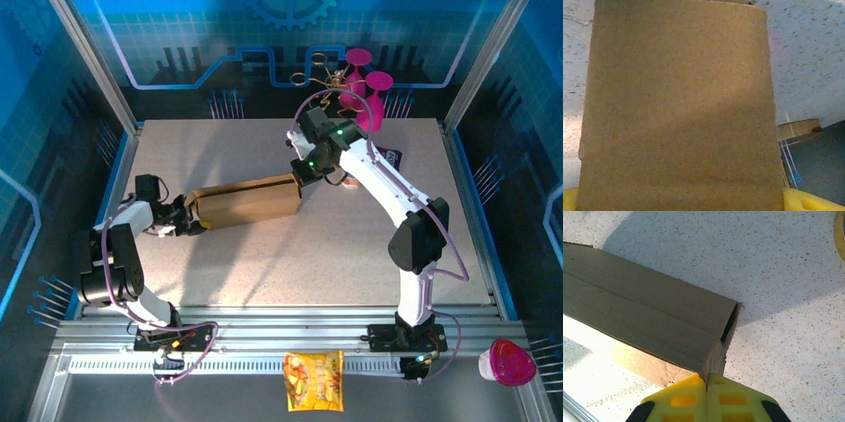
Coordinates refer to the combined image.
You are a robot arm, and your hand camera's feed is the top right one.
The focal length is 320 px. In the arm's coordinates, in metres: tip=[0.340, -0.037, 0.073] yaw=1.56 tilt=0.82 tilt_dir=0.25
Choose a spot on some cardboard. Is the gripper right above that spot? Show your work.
Cardboard: at (676, 153)
Going straight down, the gripper lands at: (632, 14)
Error right in the image ≈ 0.003 m
Error up in the image ≈ 0.017 m (as if seen from straight overhead; perspective puts the point's pixel below the landing spot)
Image right, in the arm's axes = (cos(yaw), sin(yaw)) = (cos(1.56), sin(1.56)) = (0.011, 1.000)
Image up, in the arm's axes = (-sin(yaw), cos(yaw)) = (-1.000, 0.011)
Move = error right × image right + error up × image up = 0.003 × (0.011, 1.000) + 0.017 × (-1.000, 0.011) = (-0.017, 0.003) m
New position = tip + move = (0.340, -0.037) + (-0.017, 0.003) = (0.323, -0.034) m
Length of the move = √((-0.017)² + 0.003²) = 0.017 m
Lined up (within 0.02 m)? 0.017 < 0.02, so yes
